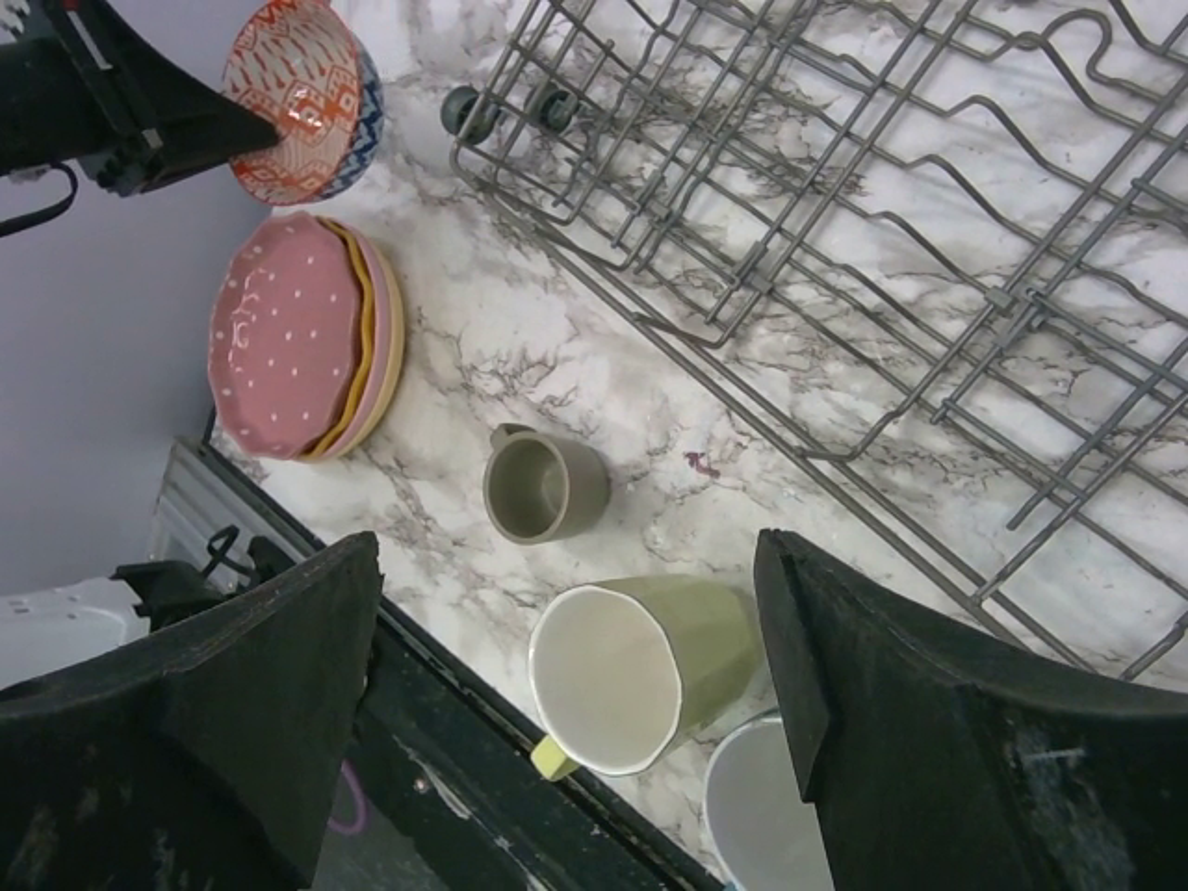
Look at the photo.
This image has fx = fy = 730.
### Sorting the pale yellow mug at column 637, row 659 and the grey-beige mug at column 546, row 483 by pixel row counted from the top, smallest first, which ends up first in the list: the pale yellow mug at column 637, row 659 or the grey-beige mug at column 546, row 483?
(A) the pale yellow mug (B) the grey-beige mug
B

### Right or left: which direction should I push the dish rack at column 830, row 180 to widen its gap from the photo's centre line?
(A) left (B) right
B

